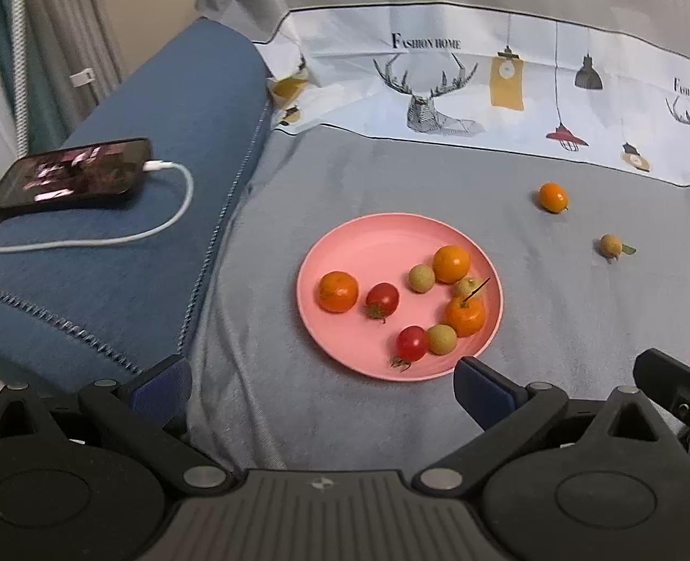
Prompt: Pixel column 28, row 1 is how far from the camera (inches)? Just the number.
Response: 16.7

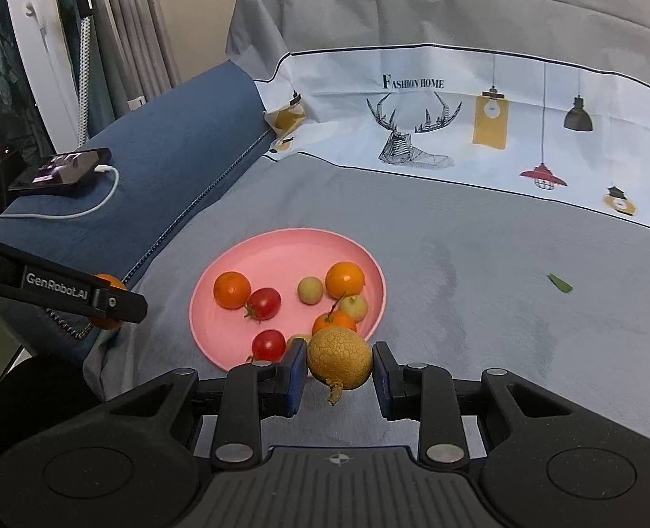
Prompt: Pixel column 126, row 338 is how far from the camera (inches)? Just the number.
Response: 13.4

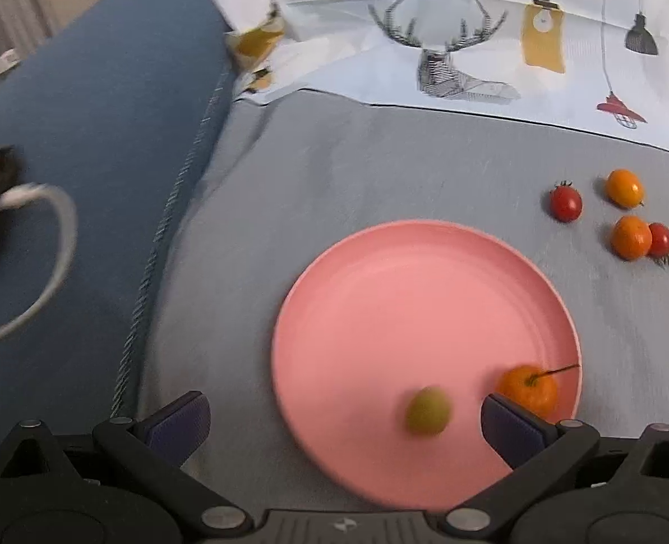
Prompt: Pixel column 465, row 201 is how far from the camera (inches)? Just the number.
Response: 13.8

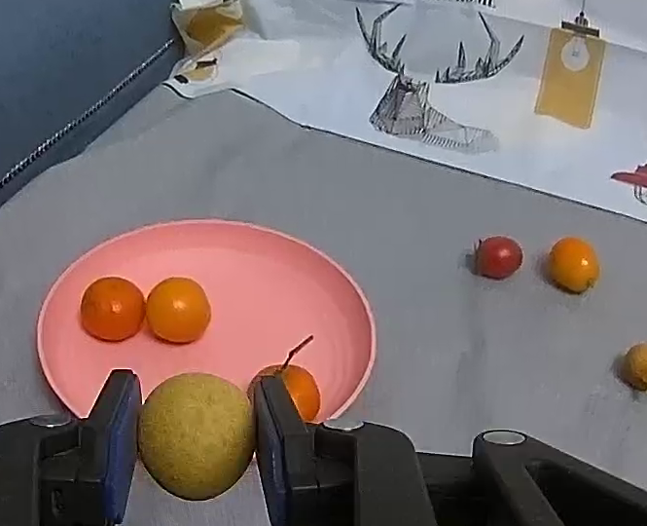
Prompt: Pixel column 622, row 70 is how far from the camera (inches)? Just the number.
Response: 27.3

